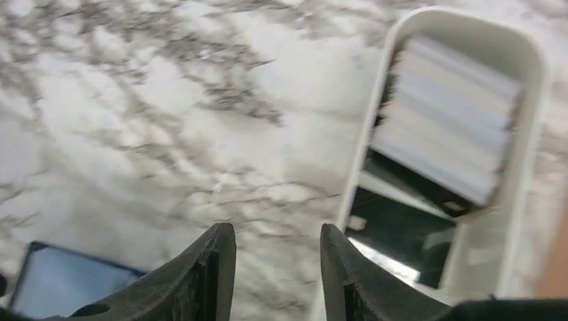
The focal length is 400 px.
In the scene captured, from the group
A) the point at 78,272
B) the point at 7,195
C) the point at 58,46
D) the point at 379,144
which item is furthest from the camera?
the point at 58,46

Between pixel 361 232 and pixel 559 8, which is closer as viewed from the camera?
pixel 361 232

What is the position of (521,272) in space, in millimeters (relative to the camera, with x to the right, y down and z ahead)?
(177, 84, 293)

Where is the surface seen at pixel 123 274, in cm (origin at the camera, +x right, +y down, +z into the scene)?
(-12.0, 8.5, 29.7)

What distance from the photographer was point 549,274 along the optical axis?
284 millimetres

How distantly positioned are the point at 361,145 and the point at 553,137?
0.607 ft

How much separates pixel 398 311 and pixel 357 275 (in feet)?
0.072

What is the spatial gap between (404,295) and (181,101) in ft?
0.947

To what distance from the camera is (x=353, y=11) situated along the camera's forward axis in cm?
34.9

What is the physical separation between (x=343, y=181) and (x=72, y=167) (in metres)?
0.217

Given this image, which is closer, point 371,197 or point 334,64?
point 371,197

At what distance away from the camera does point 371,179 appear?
0.311 m

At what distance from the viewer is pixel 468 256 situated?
0.280 m

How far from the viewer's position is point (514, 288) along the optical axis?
0.291 m

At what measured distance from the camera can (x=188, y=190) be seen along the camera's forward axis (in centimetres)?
31.7

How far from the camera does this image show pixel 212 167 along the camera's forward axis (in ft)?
1.054

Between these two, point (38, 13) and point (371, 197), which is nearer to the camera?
point (371, 197)

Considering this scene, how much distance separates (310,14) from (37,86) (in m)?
0.239

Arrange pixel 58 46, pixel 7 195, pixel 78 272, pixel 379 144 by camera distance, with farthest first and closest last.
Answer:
pixel 58 46 > pixel 7 195 > pixel 78 272 > pixel 379 144

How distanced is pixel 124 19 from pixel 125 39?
0.064ft

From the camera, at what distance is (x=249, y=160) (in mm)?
321

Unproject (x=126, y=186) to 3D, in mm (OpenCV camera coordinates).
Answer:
(-124, 21, 320)

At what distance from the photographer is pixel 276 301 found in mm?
295
